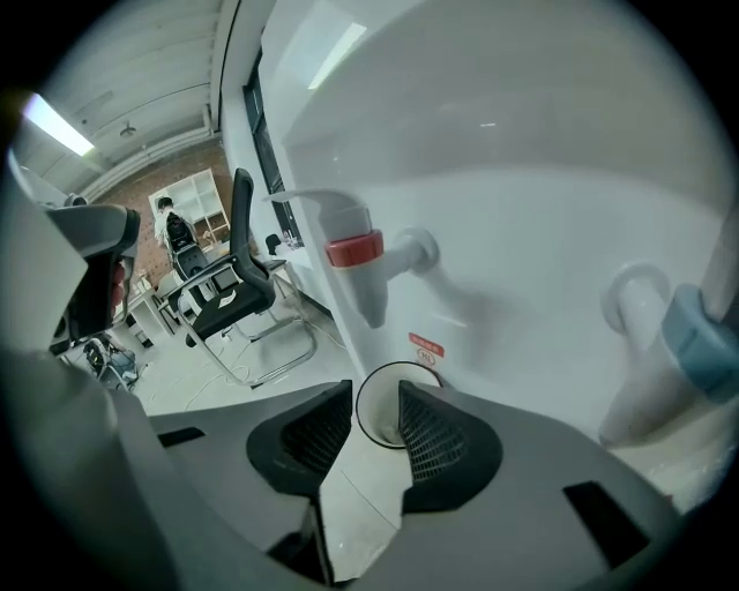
Query: delta depth pixel 331,319 vs pixel 238,224, in centimetres? Reply in plain English.
Result: Relative to the camera, pixel 331,319 is deeper than pixel 238,224 by 66.8 cm.
Query: How far is pixel 253,384 from me, looking through this camera, in centimetres? Reply in plain English.
Result: From the viewpoint of this photo, pixel 253,384 is 80.8 cm away.
Query: Give me the direct distance from pixel 265,338 to pixel 308,380. (Unit: centimetres) Reply in plain English.
Result: Measured point to point, pixel 265,338 and pixel 308,380 are 64.7 cm apart.
Query: how far is pixel 253,384 from pixel 265,226 in real life
(Unit: centimetres) Reply in plain English.
Result: The estimated distance from pixel 253,384 to pixel 265,226 is 187.2 cm.
